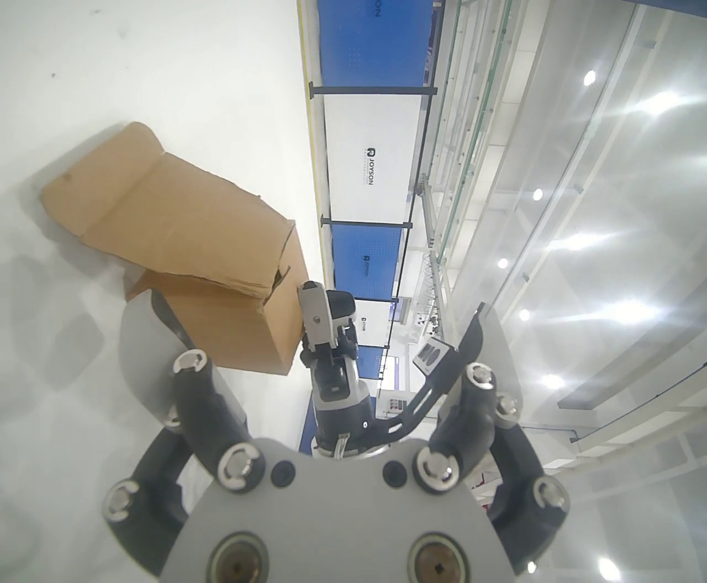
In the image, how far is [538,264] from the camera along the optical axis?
192.28 inches

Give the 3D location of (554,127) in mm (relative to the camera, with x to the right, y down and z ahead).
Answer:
(3443, -2685, 4073)

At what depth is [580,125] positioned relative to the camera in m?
3.64

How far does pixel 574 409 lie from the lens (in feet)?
17.01

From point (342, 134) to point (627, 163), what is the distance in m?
4.01

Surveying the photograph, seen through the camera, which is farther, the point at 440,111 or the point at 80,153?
the point at 440,111

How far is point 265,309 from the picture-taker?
0.467 feet

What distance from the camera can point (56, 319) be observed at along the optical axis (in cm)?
10.8

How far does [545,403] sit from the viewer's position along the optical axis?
5554 mm

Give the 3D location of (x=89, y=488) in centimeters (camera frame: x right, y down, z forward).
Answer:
(-13.3, 10.3, 12.5)

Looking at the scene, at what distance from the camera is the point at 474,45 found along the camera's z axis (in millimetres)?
4324

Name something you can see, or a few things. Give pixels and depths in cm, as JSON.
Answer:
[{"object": "carton", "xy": [238, 326], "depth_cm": 15.0}]

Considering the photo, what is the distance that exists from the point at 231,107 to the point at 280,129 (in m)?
0.13

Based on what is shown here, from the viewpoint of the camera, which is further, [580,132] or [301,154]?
[580,132]

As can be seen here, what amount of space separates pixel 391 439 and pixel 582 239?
18.831ft

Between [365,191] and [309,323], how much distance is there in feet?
10.50

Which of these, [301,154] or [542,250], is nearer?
[301,154]

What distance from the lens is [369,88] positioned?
7.877ft
